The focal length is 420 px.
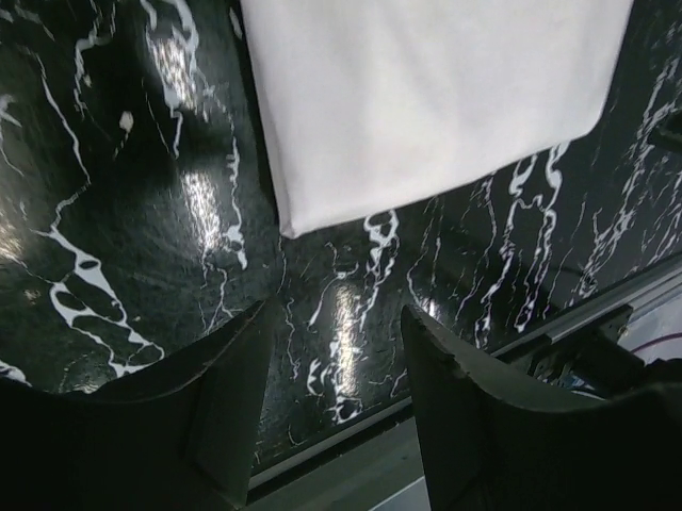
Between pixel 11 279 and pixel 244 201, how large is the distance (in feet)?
0.34

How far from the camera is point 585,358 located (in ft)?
1.66

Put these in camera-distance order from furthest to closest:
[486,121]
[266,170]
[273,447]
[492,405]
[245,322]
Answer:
[273,447], [486,121], [266,170], [245,322], [492,405]

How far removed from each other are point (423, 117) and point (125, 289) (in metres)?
0.17

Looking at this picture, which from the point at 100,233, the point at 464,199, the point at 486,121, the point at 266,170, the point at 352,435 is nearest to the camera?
the point at 100,233

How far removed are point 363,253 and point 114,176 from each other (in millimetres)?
147

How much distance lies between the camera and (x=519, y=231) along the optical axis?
0.35m

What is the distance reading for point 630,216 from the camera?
0.44 meters

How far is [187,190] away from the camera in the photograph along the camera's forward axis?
19.0 centimetres

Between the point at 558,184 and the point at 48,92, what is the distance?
13.69 inches

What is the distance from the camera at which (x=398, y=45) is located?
0.596 ft

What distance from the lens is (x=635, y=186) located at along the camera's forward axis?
41.8 centimetres

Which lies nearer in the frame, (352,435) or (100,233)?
(100,233)

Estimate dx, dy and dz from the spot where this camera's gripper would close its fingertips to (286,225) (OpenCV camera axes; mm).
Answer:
(-25, -36, 51)

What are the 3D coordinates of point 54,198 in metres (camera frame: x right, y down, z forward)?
(-0.115, -0.024, 0.164)

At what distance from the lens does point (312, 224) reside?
0.20m

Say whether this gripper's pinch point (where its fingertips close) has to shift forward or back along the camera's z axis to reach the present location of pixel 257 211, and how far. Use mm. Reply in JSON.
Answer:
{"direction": "forward", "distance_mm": 64}

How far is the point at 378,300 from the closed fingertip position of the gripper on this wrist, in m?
0.15

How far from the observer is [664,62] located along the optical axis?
34.0 cm

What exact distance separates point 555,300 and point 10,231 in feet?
1.51

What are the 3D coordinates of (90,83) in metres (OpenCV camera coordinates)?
(-0.094, -0.066, 0.153)

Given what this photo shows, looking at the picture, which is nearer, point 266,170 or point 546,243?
point 266,170

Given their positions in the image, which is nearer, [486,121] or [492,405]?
[492,405]

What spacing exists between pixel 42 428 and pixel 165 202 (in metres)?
0.16

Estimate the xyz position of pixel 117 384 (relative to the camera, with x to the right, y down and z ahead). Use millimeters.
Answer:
(-40, 22, 73)

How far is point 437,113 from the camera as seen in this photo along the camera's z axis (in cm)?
20.5

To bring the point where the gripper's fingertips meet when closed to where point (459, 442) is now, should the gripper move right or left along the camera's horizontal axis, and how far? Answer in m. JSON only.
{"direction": "right", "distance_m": 0.025}
